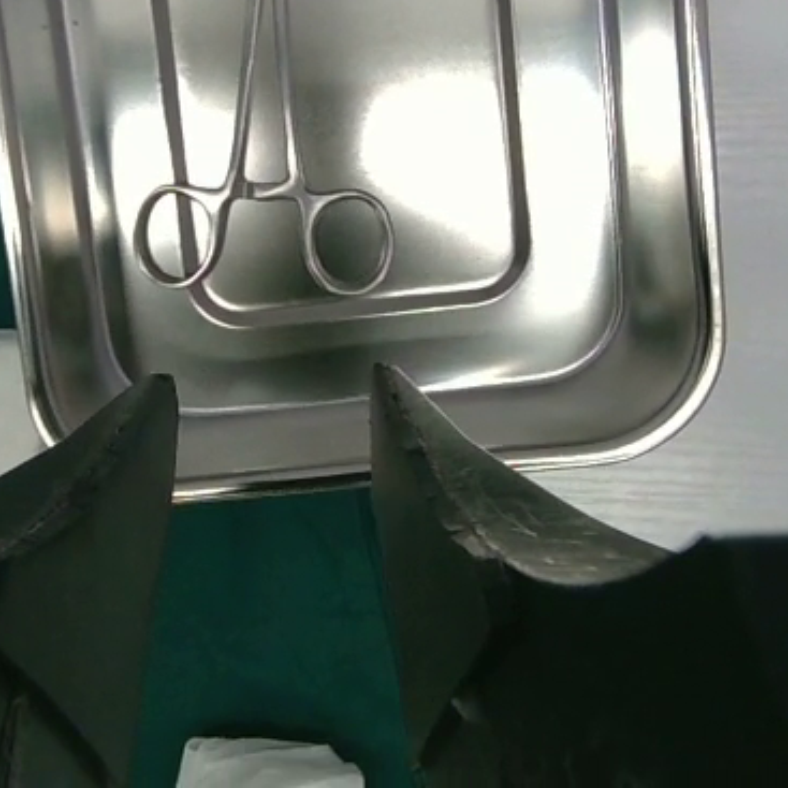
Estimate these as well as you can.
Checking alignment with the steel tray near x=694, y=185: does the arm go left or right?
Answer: right
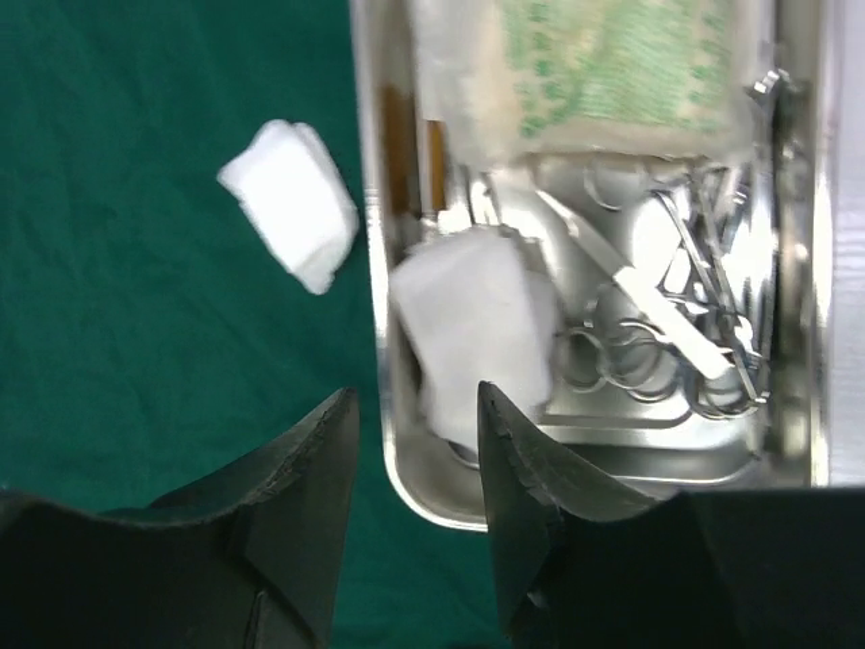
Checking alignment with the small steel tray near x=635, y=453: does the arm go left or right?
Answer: right
